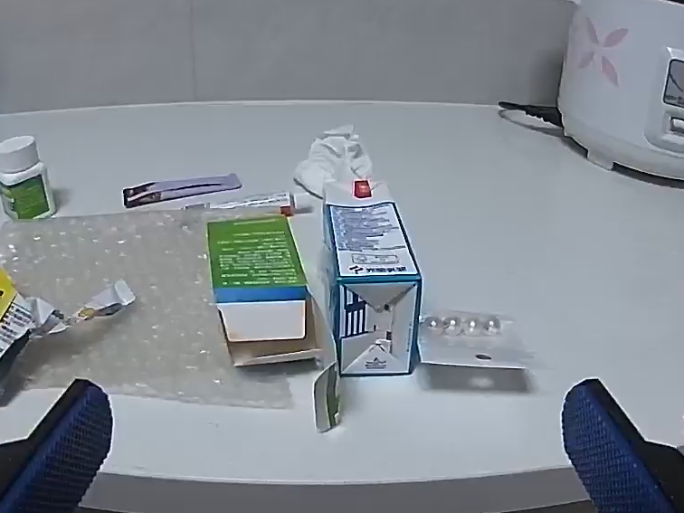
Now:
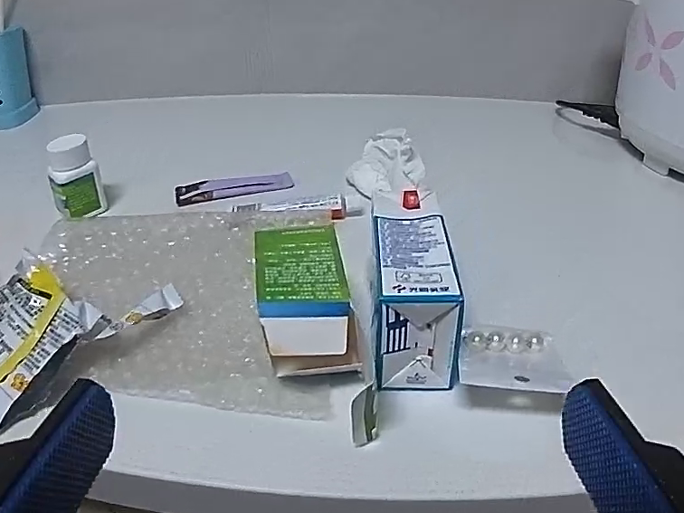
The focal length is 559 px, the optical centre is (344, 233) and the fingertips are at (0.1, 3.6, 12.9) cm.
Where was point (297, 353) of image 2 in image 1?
[257, 338]
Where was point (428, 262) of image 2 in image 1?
[383, 245]
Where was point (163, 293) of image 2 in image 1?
[115, 289]
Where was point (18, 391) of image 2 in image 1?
out of view
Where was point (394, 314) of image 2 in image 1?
[352, 296]
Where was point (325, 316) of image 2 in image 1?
[282, 300]
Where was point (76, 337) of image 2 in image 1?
[28, 332]
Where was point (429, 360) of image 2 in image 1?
[388, 344]
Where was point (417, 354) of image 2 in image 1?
[376, 337]
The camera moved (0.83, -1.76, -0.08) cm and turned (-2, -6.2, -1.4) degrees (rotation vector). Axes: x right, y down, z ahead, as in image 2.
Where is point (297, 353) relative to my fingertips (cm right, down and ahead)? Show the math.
Match in image 1: (257, 338)
Lens distortion: small
With the camera's turn undone = (257, 338) rotated by (2, 6.2, 1.4) degrees = (316, 315)
Disparity in y = 315 - 353 = -38 px
Pixels from centre = 315 - 233 = 82 px
Depth = (focal length * move down - pixels from centre * move ahead) / disparity = (559 * (-1.76) - 82 * (-0.08)) / (-38) = (-983.84 - (-6.56)) / (-38) = -977.28 / (-38) = 25.7 cm
Right of the camera = (x - centre x) * depth / focal length = (297 - 344) * 25.7 / 559 = -2.2 cm
Down from the camera = (y - centre y) * depth / focal length = (353 - 233) * 25.7 / 559 = 5.5 cm
From the fingertips = (right, down, depth) - fingertips = (-2.2, 5.5, 25.7) - (0.1, 3.6, 12.9) = (-2.3, 1.9, 12.8) cm
Between the fingers? no
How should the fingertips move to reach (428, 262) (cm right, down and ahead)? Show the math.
Match in image 1: (383, 245)
Lens distortion: small
With the camera's turn undone = (383, 245) rotated by (2, 6.2, 1.4) degrees = (444, 227)
Disparity in y = 227 - 262 = -35 px
Pixels from centre = 227 - 233 = -6 px
Depth = (focal length * move down - pixels from centre * move ahead) / disparity = (559 * (-1.76) - (-6) * (-0.08)) / (-35) = (-983.84 - 0.48) / (-35) = -984.32 / (-35) = 28.1 cm
Right of the camera = (x - centre x) * depth / focal length = (428 - 344) * 28.1 / 559 = 4.2 cm
Down from the camera = (y - centre y) * depth / focal length = (262 - 233) * 28.1 / 559 = 1.5 cm
From the fingertips = (right, down, depth) - fingertips = (4.2, 1.5, 28.1) - (0.1, 3.6, 12.9) = (4.1, -2.1, 15.2) cm
Between the fingers? no
